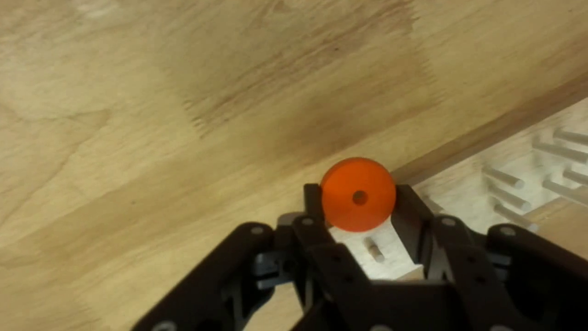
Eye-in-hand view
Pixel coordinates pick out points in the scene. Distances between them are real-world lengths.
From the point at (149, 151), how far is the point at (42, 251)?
approximately 8.6 centimetres
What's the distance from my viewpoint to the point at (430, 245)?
approximately 12.2 centimetres
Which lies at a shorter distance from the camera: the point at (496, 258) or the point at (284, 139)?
the point at (496, 258)
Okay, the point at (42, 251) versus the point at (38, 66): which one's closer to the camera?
the point at (38, 66)
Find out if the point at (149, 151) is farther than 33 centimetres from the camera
no
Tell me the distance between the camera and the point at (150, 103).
approximately 17.8 centimetres
